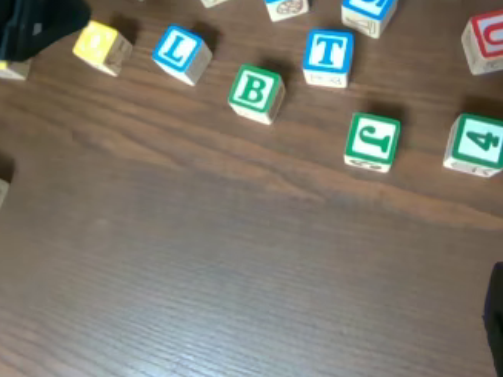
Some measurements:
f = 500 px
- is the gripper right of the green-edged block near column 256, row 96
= No.
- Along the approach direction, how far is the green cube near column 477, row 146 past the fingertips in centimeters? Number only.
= 20.1
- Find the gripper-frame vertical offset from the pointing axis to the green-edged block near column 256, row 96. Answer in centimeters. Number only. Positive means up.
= -4.6
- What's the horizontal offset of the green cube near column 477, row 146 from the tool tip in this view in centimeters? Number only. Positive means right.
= 15.8
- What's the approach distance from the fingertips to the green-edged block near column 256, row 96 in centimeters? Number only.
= 25.3
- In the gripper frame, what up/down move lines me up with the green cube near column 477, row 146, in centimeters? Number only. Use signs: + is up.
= -5.9
